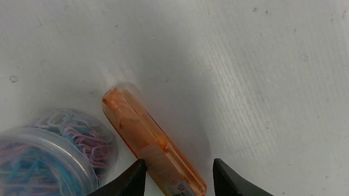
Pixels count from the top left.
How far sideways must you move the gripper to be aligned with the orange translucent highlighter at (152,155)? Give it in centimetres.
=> Left: 1.5 centimetres
